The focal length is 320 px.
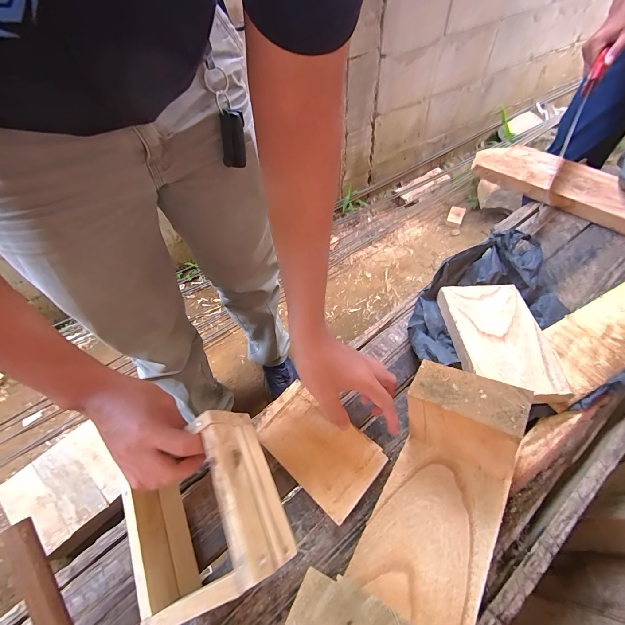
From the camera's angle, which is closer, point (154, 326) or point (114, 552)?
point (114, 552)

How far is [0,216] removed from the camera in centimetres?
37.6

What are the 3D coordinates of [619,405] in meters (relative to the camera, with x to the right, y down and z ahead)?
(0.397, 0.120, 0.418)

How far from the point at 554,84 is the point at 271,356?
2180 mm

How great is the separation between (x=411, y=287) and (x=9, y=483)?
4.601 ft

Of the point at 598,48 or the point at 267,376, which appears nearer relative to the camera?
the point at 598,48

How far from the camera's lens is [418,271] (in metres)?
1.385

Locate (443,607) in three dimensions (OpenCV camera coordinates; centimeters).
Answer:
(12.1, 27.2, 29.8)

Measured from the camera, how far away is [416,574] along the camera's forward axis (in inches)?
12.61

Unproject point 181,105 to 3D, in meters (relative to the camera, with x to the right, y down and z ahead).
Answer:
(-0.156, -0.247, 0.386)

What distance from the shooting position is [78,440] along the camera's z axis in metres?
0.876

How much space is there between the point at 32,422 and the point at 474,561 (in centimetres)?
136.5

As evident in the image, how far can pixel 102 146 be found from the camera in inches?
14.43

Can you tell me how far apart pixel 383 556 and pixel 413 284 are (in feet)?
3.784

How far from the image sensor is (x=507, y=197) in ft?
4.830

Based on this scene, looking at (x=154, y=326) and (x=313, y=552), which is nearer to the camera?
(x=313, y=552)

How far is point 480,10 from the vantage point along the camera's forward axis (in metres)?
1.286

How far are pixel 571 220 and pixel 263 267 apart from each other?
1.995ft

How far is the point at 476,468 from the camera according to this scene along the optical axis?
0.374m

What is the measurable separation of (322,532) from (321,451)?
0.088 metres

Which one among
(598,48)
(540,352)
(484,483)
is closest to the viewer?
(484,483)

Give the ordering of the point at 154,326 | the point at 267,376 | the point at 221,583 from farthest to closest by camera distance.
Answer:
the point at 267,376
the point at 154,326
the point at 221,583

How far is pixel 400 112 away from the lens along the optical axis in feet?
4.833
